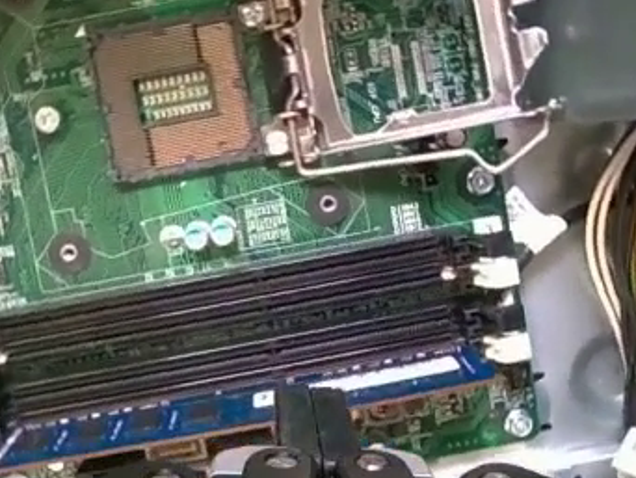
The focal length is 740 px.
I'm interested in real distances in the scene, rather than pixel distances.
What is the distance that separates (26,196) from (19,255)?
17 mm

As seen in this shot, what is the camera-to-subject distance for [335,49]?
0.665ft

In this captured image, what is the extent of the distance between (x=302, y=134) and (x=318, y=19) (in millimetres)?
31

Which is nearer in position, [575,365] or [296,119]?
[296,119]

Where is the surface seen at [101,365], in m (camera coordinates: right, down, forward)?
(-0.061, 0.036, 0.204)

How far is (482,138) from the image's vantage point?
0.685 ft

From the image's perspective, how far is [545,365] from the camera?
231 millimetres

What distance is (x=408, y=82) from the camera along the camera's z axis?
8.10 inches

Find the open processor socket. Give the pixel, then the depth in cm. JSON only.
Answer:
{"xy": [173, 97], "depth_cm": 20.0}

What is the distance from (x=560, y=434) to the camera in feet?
0.77

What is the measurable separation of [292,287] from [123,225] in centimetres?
5.1

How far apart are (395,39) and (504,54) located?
34 millimetres

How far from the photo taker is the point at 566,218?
0.22 m

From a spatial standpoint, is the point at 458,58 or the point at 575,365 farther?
the point at 575,365

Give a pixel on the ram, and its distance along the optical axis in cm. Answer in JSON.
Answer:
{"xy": [222, 413], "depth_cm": 19.3}

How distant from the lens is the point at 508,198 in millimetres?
220

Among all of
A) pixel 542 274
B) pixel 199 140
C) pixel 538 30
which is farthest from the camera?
pixel 542 274

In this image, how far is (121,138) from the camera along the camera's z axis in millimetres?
199

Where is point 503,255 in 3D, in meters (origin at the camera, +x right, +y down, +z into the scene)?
(0.048, 0.004, 0.195)
